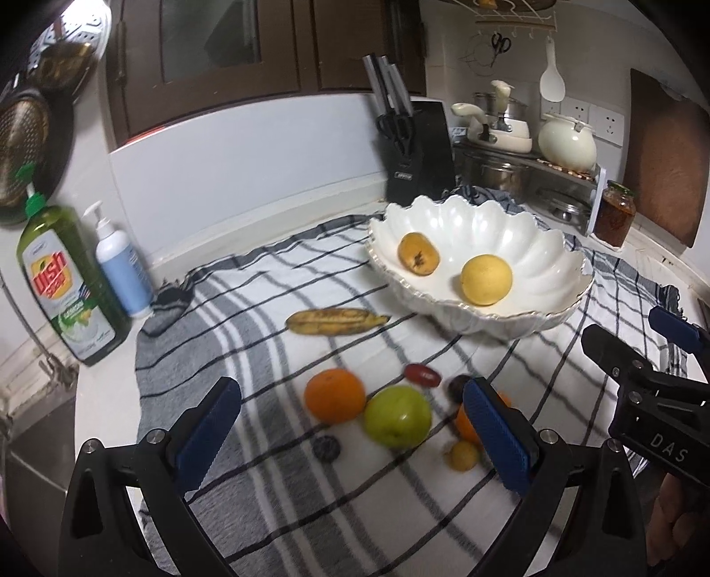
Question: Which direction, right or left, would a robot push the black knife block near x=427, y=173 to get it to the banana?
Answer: Left.

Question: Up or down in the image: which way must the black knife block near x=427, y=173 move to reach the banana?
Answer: Down.

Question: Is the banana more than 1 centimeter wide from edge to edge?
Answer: Yes.

